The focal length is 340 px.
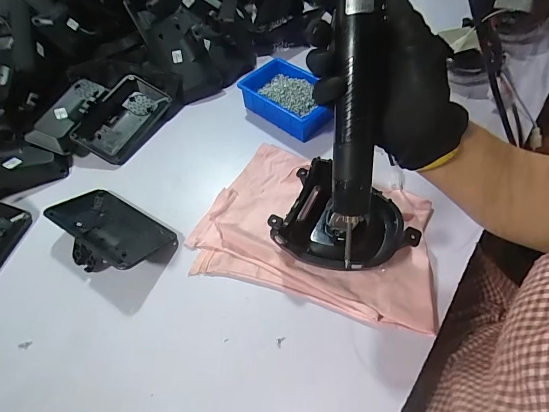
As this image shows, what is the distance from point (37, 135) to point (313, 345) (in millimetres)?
509

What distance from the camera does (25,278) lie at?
42.6cm

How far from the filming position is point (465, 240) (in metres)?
0.41

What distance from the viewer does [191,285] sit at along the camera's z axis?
1.351ft

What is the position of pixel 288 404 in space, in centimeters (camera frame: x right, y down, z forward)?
(1.4, 19.1, 33.5)

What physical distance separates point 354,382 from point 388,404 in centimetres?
3.5

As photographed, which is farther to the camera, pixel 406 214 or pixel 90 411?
pixel 406 214

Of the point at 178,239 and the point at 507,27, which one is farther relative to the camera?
the point at 507,27

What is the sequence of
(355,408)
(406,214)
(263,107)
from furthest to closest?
(263,107)
(406,214)
(355,408)

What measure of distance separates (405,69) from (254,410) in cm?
33.0

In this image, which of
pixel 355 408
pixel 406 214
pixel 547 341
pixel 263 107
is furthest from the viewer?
pixel 263 107

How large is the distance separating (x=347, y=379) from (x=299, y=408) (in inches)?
2.16

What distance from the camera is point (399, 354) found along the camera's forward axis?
355 millimetres

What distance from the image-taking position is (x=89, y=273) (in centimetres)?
42.4

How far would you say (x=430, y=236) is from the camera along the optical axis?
0.43m

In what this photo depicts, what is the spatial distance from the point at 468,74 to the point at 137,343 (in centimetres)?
61.3

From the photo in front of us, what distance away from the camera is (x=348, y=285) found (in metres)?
0.40

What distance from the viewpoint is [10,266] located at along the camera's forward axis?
0.44 metres

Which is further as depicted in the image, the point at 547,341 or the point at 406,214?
the point at 406,214

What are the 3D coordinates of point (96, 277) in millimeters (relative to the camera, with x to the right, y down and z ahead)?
(-219, 88, 421)

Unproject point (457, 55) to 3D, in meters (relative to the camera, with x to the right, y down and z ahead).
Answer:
(0.293, -0.241, 0.551)

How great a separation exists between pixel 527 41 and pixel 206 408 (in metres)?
0.77

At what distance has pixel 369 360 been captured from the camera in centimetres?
35.5
